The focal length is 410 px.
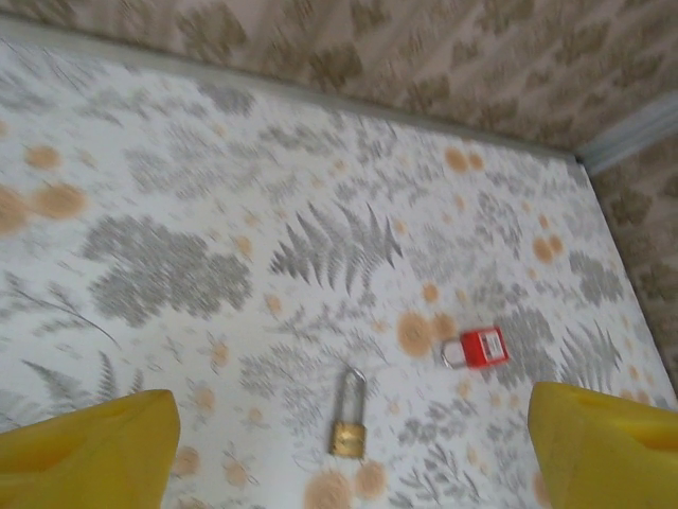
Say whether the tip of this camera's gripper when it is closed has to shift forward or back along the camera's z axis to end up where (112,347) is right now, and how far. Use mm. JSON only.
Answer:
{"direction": "forward", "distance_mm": 198}

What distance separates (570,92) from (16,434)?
71.9 cm

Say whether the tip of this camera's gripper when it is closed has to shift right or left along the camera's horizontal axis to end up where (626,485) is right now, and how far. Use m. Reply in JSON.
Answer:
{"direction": "right", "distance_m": 0.041}

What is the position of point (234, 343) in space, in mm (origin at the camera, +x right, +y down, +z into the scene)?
(-88, 71, 334)

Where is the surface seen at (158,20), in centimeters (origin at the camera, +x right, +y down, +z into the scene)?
(-17.5, -22.3, 38.9)

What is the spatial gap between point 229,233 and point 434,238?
24.5cm

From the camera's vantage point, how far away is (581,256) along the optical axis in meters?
0.637

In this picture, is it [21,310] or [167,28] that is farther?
[167,28]

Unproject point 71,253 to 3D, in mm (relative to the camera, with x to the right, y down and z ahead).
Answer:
(-199, -1, 300)

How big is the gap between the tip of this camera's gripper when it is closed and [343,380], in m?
0.285

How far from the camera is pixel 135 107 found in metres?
0.366

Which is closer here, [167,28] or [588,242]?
[167,28]

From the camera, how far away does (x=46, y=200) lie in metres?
0.305

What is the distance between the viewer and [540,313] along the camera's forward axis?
0.538m

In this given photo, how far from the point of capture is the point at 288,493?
1.028 ft

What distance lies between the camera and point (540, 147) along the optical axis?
72.1cm

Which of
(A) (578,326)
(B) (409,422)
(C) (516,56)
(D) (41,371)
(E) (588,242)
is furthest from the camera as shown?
(E) (588,242)

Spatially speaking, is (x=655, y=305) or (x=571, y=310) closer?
(x=571, y=310)

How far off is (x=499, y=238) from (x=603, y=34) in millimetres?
278

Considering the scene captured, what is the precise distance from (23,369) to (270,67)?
1.220 feet

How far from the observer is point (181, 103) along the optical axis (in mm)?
390

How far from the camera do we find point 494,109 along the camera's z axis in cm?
61.4

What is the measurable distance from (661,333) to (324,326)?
64.1 cm

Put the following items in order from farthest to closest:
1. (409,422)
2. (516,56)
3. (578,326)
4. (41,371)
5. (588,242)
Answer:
(588,242) → (578,326) → (516,56) → (409,422) → (41,371)

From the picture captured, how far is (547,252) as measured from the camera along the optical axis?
0.595m

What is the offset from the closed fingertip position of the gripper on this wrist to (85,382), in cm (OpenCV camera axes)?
(-17.6, 5.2, 18.3)

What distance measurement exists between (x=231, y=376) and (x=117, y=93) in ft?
0.874
